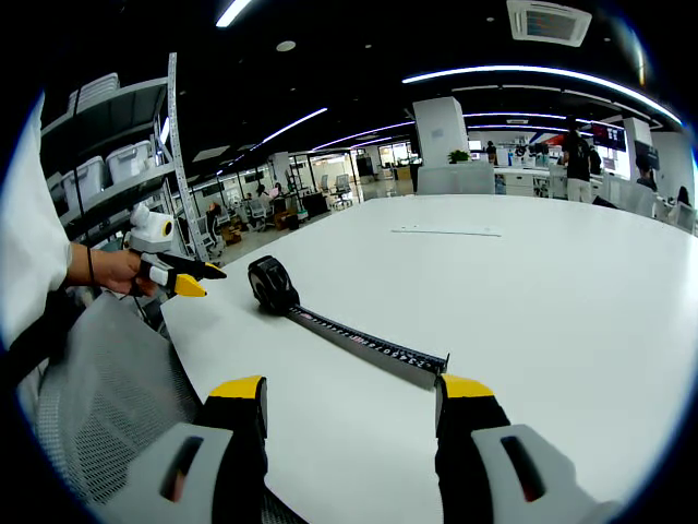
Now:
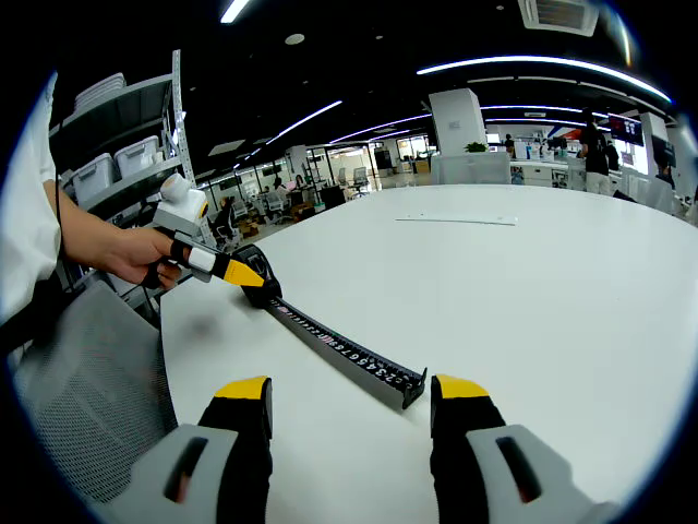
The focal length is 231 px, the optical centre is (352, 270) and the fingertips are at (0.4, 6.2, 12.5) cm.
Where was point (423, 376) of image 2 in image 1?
[447, 360]
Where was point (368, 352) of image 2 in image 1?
[397, 346]
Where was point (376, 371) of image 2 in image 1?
[408, 360]
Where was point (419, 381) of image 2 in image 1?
[443, 364]
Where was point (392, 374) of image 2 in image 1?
[421, 362]
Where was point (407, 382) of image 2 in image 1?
[435, 366]
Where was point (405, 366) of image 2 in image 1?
[430, 354]
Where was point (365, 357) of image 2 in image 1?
[396, 351]
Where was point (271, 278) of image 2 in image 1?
[289, 288]
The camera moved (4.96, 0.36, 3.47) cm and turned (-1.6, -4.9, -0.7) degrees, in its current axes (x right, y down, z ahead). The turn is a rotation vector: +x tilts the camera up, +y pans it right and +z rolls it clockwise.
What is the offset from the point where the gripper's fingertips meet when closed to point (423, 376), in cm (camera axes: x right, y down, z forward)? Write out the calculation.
In image 1: (447, 360)
Lens distortion: too large to triangulate
Depth ≈ 13.9 cm
Right of the camera ≈ 4.8 cm
Down from the camera ≈ 7.1 cm
From the fingertips = (right, down, depth) - fingertips = (4.8, 7.1, 13.9) - (0.4, 6.2, 12.5) = (4.4, 0.9, 1.4) cm
Between the fingers? maybe
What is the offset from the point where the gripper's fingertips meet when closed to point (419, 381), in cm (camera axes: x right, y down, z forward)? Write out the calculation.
In image 1: (443, 364)
Lens distortion: too large to triangulate
Depth ≈ 14.0 cm
Right of the camera ≈ 4.6 cm
Down from the camera ≈ 7.6 cm
From the fingertips = (right, down, depth) - fingertips = (4.6, 7.6, 14.0) - (0.4, 6.2, 12.5) = (4.2, 1.4, 1.5) cm
Between the fingers? maybe
